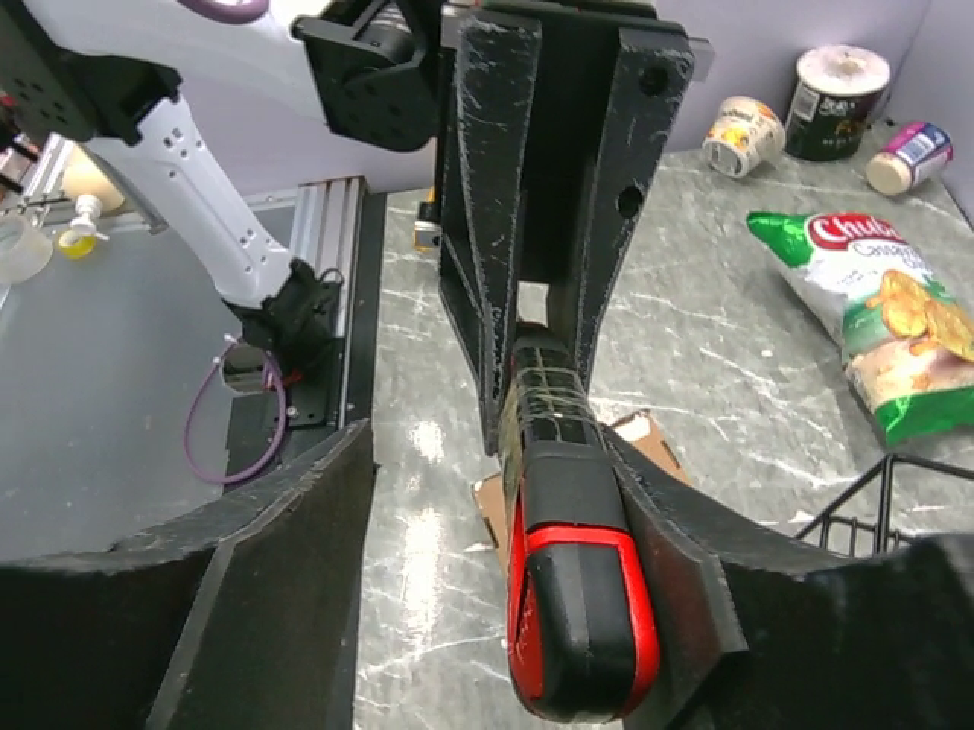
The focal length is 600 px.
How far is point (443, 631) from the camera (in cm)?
53.7
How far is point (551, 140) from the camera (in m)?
0.17
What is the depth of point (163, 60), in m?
0.33
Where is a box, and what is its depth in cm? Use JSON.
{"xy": [636, 426], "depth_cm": 55.9}
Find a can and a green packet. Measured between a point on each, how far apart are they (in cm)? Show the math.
Can: pixel (843, 79), depth ≈ 69.4 cm
Green packet: pixel (901, 330), depth ≈ 51.7 cm
Difference in the image plane ≈ 30.9 cm
Depth difference = 69.4 − 51.7 = 17.7 cm
Straight-line distance = √(difference in the image plane² + depth difference²) = √(30.9² + 17.7²) = 35.6 cm
